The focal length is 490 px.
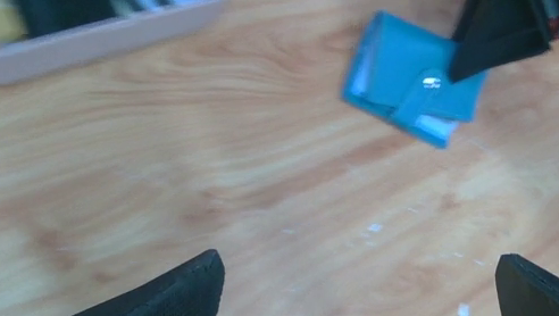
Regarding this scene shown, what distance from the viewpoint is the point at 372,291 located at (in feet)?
1.14

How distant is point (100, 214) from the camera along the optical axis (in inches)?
12.13

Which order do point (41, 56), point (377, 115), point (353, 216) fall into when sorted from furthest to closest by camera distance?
point (377, 115)
point (353, 216)
point (41, 56)

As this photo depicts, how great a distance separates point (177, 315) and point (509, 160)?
39.7 centimetres

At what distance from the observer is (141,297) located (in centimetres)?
10.7

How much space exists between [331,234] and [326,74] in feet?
0.42

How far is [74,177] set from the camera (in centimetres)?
31.0

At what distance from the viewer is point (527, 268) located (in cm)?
11.1

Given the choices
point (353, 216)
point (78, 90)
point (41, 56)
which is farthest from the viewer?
point (353, 216)

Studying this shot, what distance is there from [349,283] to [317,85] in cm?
15.2

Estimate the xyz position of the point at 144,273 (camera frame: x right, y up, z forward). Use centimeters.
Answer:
(-7.9, -6.9, 30.5)

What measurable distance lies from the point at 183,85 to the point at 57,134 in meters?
0.08

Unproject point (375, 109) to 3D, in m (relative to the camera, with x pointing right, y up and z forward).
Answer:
(0.077, 0.038, 0.388)

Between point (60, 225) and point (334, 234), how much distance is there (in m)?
0.17

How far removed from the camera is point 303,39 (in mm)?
394

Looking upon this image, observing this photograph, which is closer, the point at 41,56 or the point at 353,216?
the point at 41,56

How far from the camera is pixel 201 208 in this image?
328 mm

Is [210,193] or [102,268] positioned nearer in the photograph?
[102,268]

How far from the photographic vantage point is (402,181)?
0.38 m

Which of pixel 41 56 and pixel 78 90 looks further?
pixel 78 90

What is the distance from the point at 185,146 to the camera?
1.106 feet

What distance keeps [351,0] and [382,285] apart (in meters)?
0.24

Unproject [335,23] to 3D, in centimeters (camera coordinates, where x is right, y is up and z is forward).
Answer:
(4.8, 11.0, 41.0)
